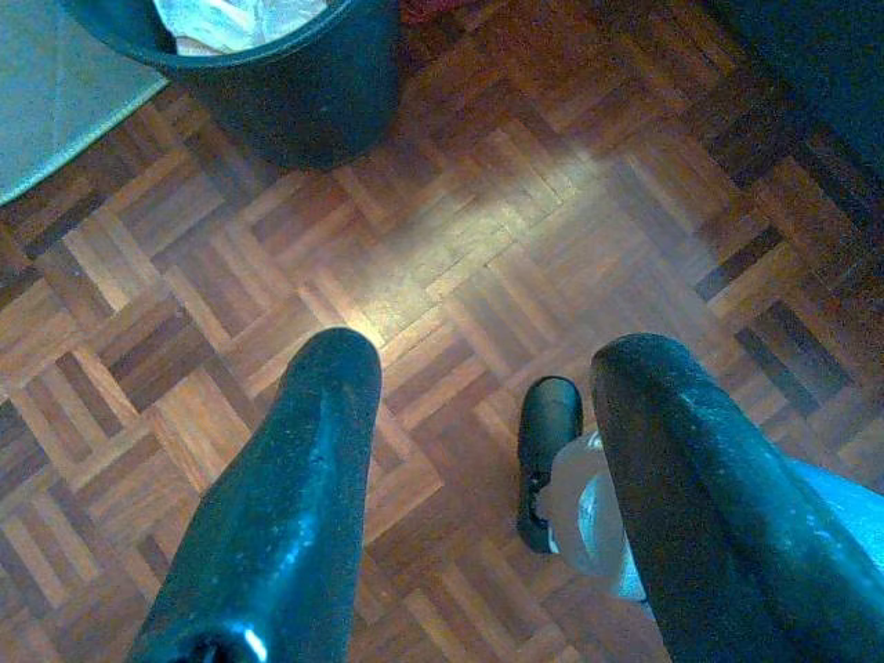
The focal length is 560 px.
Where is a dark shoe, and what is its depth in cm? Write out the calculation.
Location: (550, 424)
Edges: (537, 551), (556, 378)
Size in the image = sqrt((556 - 537)**2 + (551 - 378)**2) = 174 px
Physical size ~ 19.0 cm
Distance from the camera = focal length * physical size / size in the image = 560 * 19.0 / 174 = 61.1 cm
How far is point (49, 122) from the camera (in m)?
0.657
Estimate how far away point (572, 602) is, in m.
0.630
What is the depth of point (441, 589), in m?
0.643
